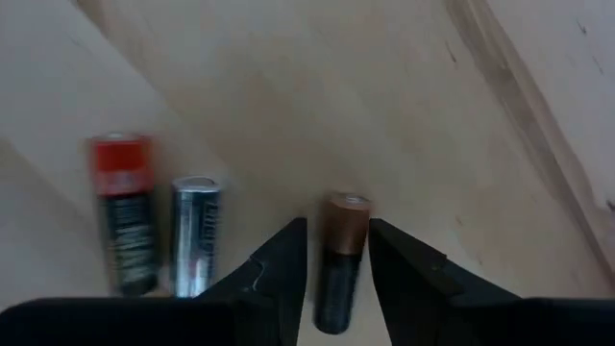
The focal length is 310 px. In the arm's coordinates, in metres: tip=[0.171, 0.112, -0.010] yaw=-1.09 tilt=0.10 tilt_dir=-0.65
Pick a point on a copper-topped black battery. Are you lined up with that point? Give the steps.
Copper-topped black battery: at (340, 252)
Going straight down, the gripper lands at: (340, 227)
Error right in the image ≈ -0.001 m
Error up in the image ≈ -0.006 m
Image right, in the arm's axes = (cos(yaw), sin(yaw)) = (cos(-1.09), sin(-1.09)) = (0.462, -0.887)
Image up, in the arm's axes = (-sin(yaw), cos(yaw)) = (0.887, 0.462)
Move = error right × image right + error up × image up = -0.001 × (0.462, -0.887) + (-0.006) × (0.887, 0.462) = (-0.006, -0.002) m
New position = tip + move = (0.171, 0.112) + (-0.006, -0.002) = (0.165, 0.110) m
Distance to move = √((-0.006)² + (-0.002)²) = 0.006 m
Lined up (within 0.02 m)? 0.006 < 0.02, so yes
